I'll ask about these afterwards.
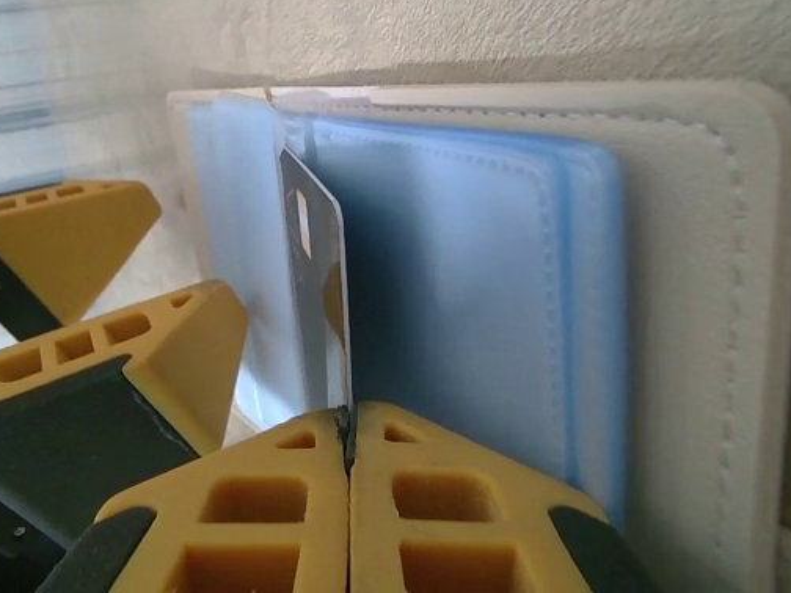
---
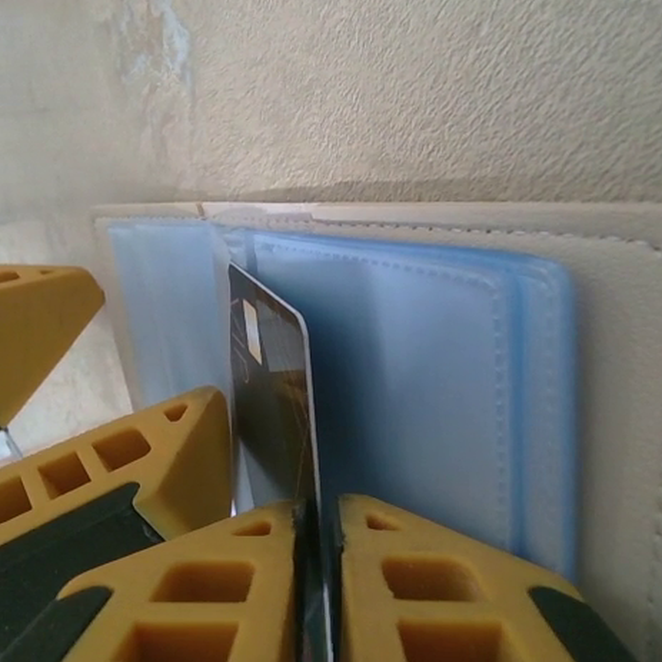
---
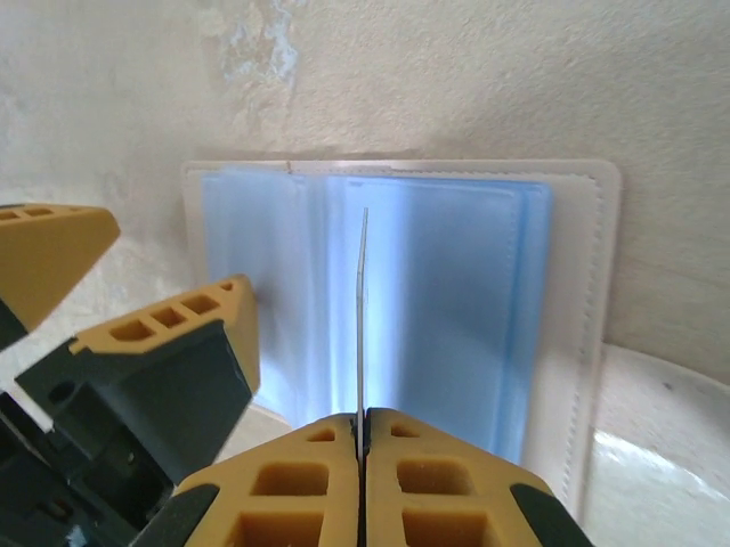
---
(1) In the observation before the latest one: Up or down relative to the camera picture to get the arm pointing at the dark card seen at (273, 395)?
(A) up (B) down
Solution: (A) up
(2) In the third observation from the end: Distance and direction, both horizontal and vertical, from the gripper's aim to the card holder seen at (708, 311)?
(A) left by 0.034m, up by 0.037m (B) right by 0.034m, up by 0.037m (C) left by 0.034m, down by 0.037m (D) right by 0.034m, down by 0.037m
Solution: (B) right by 0.034m, up by 0.037m
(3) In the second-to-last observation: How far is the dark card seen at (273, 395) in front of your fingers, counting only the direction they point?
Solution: 0.020m
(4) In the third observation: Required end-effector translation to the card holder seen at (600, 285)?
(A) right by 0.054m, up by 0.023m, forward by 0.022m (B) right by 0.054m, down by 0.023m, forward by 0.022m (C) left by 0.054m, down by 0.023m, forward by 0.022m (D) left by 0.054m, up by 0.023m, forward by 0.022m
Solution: (A) right by 0.054m, up by 0.023m, forward by 0.022m
